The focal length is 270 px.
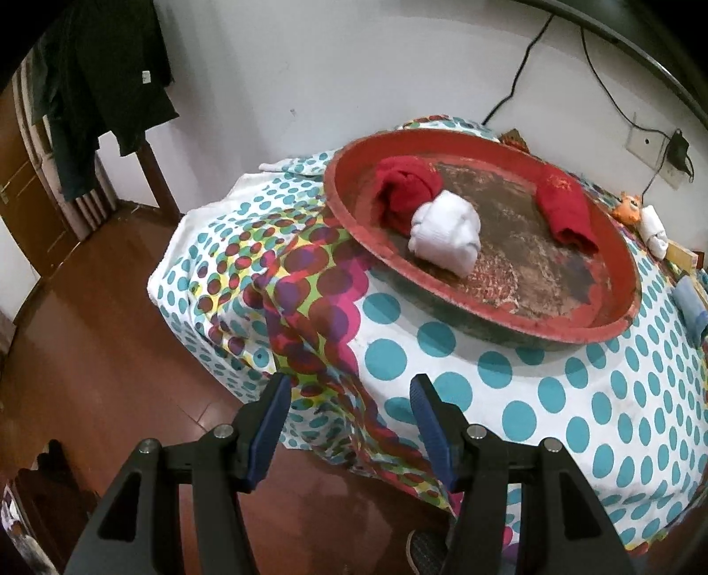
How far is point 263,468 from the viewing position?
0.235 feet

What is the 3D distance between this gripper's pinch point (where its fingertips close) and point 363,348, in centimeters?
2.8

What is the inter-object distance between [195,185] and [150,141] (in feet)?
1.27

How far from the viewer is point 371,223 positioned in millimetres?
220

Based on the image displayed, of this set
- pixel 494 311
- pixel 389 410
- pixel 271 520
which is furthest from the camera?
pixel 271 520

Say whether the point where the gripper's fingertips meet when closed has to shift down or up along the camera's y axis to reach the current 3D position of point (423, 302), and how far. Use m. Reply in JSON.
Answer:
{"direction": "up", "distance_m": 0.036}

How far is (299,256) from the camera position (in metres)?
0.20

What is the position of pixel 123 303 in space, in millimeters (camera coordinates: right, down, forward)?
(-1097, -9, 984)

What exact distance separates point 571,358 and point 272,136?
2.561ft

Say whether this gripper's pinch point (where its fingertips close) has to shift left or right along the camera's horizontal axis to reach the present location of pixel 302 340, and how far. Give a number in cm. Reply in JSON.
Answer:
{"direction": "left", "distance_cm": 3.5}

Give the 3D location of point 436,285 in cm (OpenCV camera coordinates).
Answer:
(4.3, -1.0, 12.9)

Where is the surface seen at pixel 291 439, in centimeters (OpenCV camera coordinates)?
(-14.3, 33.5, 60.8)

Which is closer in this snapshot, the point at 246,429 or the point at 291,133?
the point at 246,429

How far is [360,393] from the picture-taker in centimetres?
17.3

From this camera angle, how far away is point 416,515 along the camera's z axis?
527mm

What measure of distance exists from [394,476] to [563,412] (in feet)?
0.56

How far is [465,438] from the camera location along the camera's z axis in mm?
71

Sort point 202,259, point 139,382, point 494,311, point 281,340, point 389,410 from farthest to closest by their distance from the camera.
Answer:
point 139,382 > point 202,259 > point 281,340 > point 389,410 > point 494,311

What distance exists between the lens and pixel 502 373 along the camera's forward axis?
0.14 m

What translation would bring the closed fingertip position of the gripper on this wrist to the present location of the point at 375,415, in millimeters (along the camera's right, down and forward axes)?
(17, 36, 35)

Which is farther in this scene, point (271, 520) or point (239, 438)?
point (271, 520)

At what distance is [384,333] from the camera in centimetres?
15.9

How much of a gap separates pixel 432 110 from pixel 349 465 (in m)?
0.67

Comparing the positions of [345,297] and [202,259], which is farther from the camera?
[202,259]

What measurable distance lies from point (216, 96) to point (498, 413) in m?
0.94

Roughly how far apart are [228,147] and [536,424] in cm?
96.3

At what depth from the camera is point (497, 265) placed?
0.19m
